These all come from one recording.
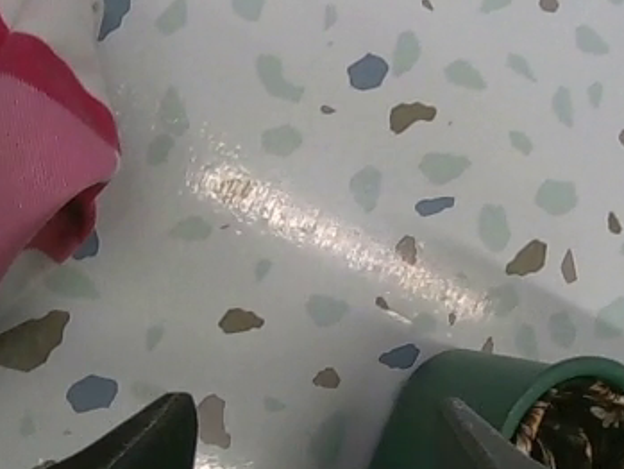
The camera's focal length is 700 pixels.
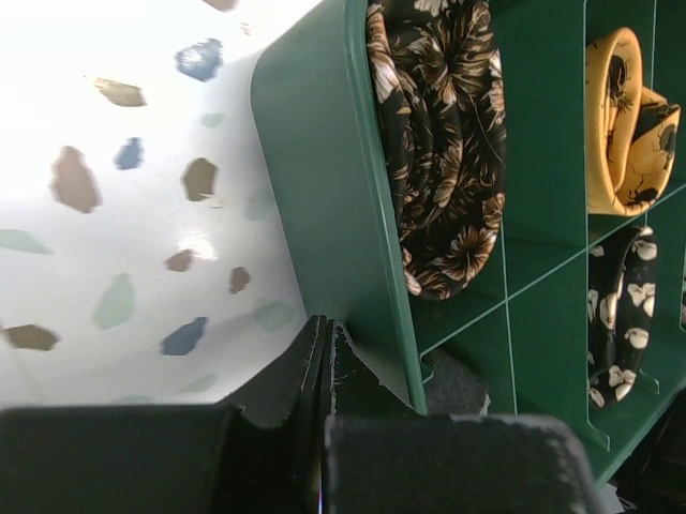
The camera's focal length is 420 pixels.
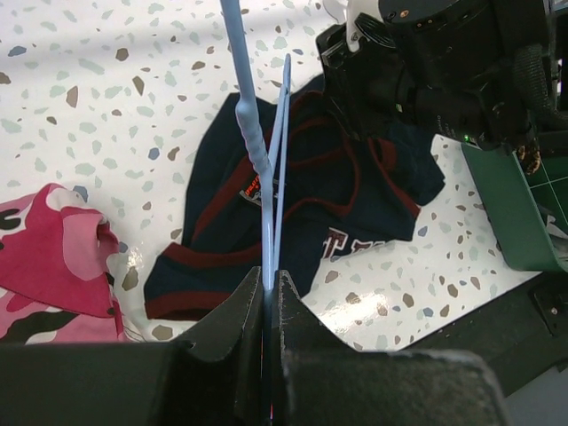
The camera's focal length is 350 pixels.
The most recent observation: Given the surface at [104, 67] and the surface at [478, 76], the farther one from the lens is the surface at [104, 67].
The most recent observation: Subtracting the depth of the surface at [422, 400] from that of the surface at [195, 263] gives 12.4 inches.
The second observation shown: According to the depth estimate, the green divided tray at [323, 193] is 5.1 inches from the camera.
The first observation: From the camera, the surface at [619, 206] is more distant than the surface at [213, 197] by 1.8 inches.
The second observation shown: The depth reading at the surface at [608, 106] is 7.0 inches.
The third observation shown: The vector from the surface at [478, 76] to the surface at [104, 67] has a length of 16.2 inches.
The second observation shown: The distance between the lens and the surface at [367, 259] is 4.6 inches.
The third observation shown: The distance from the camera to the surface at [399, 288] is 17.6 inches.
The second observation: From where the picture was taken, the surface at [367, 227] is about 4.4 inches away.
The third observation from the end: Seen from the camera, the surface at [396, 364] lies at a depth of 10.2 inches.
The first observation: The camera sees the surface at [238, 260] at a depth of 9.5 inches.
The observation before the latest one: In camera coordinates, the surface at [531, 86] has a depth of 7.1 inches.
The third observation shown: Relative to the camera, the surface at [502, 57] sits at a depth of 6.8 inches.
